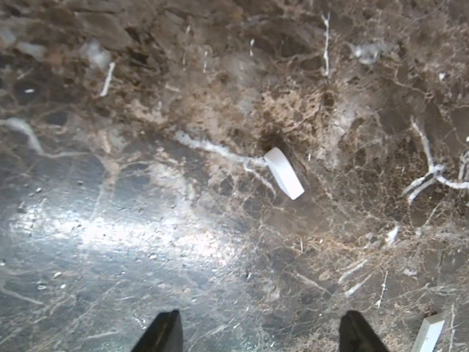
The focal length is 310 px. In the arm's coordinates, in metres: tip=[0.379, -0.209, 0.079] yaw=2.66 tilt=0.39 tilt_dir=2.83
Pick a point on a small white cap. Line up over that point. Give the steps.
Small white cap: pixel (278, 164)
Spot straight below the gripper: (205, 210)
Gap right in the picture ~ 0.031 m
Gap up in the picture ~ 0.024 m
Picture right, in the arm's axes = (cos(yaw), sin(yaw)) = (cos(2.66), sin(2.66)) = (-0.886, 0.463)
Picture up, in the arm's axes = (-sin(yaw), cos(yaw)) = (-0.463, -0.886)
Move = gap right * picture right + gap up * picture up = 0.031 * (-0.886, 0.463) + 0.024 * (-0.463, -0.886) = (-0.039, -0.007) m
Goal = tip + move = (0.379, -0.209) + (-0.039, -0.007) = (0.340, -0.216) m
Distance to move = sqrt((-0.039)**2 + (-0.007)**2) = 0.040 m
Lined up before the move (within 0.02 m)? 0.040 >= 0.02, so no
